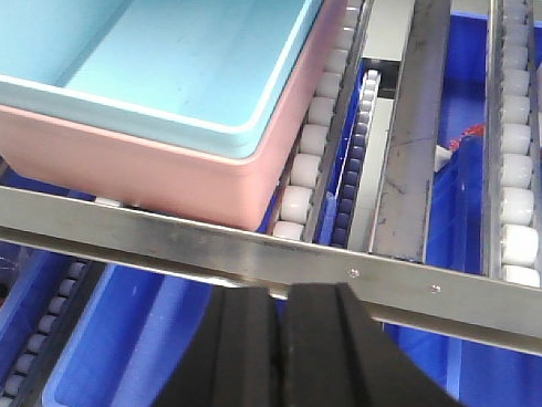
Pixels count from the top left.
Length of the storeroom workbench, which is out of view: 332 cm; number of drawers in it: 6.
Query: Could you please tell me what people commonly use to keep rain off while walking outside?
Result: An umbrella
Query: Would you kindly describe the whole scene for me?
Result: A metal-framed rack with tracks of white and dark rollers fills much of the view. A light blue bin sits on a pink one at the upper left, and blue plastic bins can be seen on the level below. The dark, blurry gripper reaches in from the bottom edge.
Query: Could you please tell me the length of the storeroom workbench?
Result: 332 cm
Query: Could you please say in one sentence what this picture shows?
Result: It shows a metal rack with rows of small rollers, holding a light blue bin stacked on a pink one, with blue plastic bins below and the dark gripper at the bottom edge.
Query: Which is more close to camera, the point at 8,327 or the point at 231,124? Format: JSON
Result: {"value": "point at 231,124"}
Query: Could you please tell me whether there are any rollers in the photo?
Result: Yes, there are rows of small rollers.
